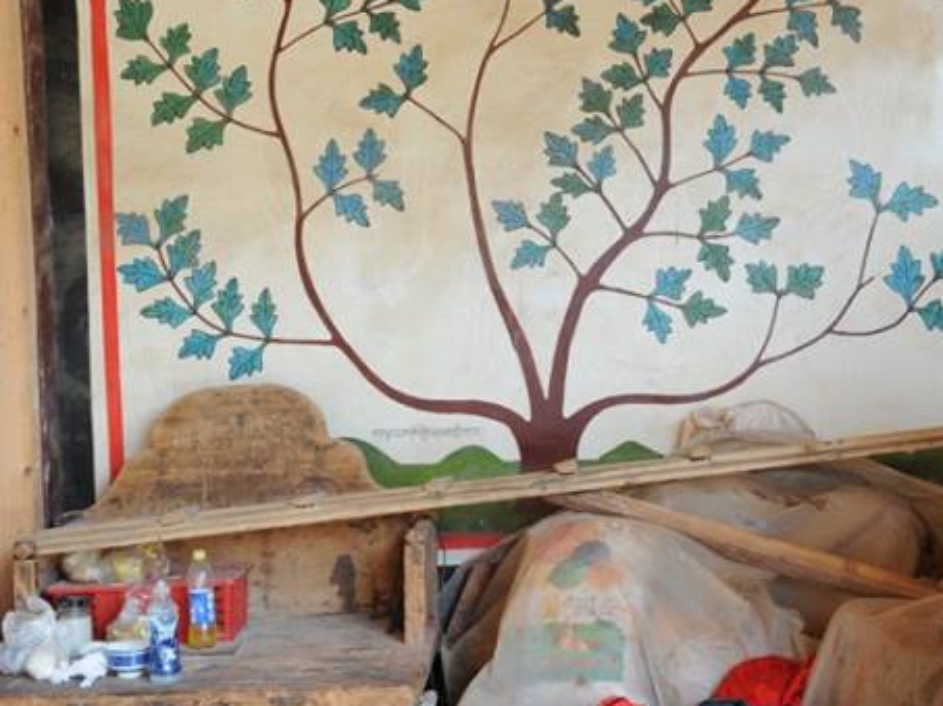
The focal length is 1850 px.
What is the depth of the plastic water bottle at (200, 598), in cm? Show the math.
Edges: (203, 547), (202, 648)
Physical size ≈ 25.9 cm
Size in pixels = √((203 − 202)² + (648 − 547)²) = 101 px
Depth = focal length × physical size ÷ size in pixels = 1850 × 25.9 ÷ 101 = 474.4 cm
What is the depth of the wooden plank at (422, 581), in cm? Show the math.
Edges: (421, 517), (419, 641)
Physical size ≈ 32.4 cm
Size in pixels = √((421 − 419)² + (641 − 517)²) = 124 px
Depth = focal length × physical size ÷ size in pixels = 1850 × 32.4 ÷ 124 = 483.4 cm
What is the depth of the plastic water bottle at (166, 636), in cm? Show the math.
Edges: (165, 578), (165, 681)
Physical size ≈ 25.2 cm
Size in pixels = 681 − 578 = 103 px
Depth = focal length × physical size ÷ size in pixels = 1850 × 25.2 ÷ 103 = 452.6 cm
